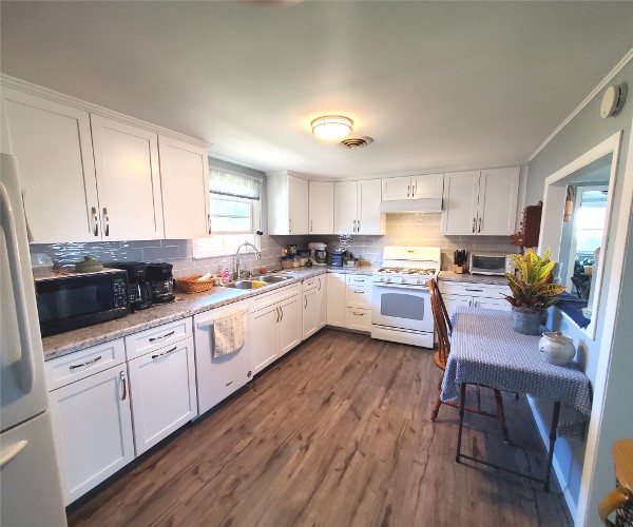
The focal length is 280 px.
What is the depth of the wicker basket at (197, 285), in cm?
246.5
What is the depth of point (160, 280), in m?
2.09
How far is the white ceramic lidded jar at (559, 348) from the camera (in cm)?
145.5
